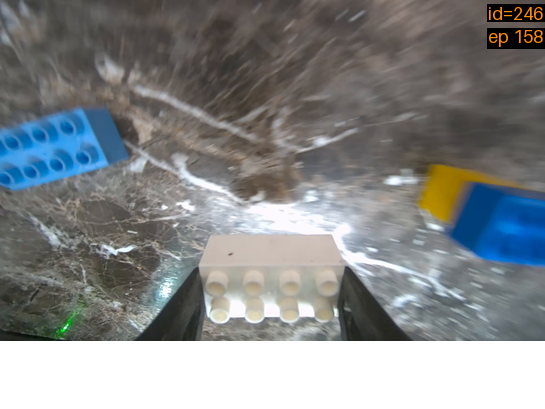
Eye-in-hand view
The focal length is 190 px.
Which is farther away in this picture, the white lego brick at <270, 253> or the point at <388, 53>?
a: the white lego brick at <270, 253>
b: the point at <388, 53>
b
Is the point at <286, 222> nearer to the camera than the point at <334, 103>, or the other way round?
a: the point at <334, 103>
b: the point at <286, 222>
a
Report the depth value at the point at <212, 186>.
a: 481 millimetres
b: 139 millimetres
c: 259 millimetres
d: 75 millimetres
b
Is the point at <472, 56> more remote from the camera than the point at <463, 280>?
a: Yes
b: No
b
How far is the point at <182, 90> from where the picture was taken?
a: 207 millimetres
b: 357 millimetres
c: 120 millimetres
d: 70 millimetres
c
